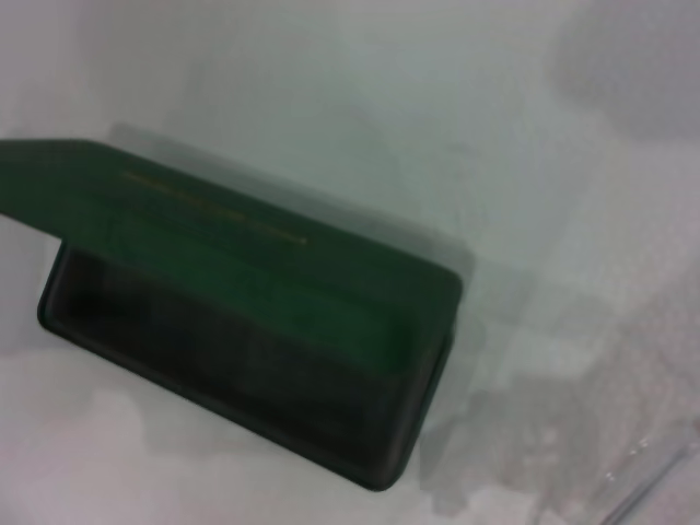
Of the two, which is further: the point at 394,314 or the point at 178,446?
the point at 178,446

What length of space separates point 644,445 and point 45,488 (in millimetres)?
223

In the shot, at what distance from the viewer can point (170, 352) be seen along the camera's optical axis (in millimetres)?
249

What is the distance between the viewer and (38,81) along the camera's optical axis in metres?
0.292

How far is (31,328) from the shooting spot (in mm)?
277

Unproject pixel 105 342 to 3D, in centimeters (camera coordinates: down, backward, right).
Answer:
(3.0, -25.4, -9.6)

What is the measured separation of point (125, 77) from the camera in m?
0.278

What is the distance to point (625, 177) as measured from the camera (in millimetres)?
219

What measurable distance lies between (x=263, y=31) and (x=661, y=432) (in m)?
0.202

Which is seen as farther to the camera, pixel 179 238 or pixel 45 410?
pixel 45 410

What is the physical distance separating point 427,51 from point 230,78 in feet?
0.259

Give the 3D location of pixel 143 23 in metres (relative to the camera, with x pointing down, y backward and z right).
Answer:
(-0.100, -0.279, -0.089)

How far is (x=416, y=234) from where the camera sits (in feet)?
0.773

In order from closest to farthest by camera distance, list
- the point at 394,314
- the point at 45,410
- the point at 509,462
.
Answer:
the point at 394,314, the point at 509,462, the point at 45,410

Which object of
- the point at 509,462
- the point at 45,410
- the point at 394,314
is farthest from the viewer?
the point at 45,410

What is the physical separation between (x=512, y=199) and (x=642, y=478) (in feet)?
0.319

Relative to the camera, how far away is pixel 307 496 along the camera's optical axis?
0.770 ft

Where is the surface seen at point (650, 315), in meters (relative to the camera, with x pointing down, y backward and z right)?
(0.016, -0.211, 0.093)

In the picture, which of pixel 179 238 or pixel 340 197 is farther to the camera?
pixel 340 197

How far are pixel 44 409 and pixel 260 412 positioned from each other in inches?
3.86

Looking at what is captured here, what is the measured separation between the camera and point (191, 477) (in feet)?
0.814

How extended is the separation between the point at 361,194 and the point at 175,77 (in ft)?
0.312

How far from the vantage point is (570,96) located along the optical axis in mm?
227
